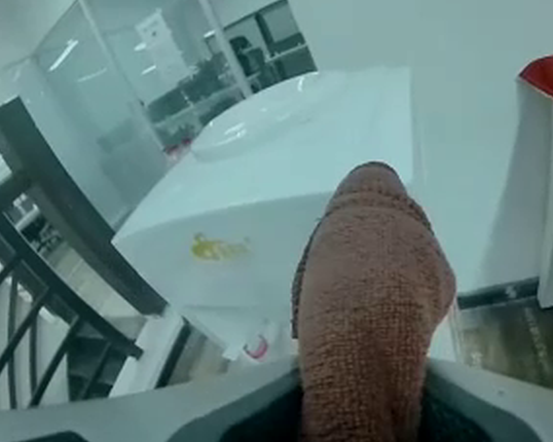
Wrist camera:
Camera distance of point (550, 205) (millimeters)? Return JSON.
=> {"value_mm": 480}
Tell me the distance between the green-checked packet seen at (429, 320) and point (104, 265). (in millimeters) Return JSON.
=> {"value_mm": null}
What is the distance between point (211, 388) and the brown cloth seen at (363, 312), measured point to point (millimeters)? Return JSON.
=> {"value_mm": 48}
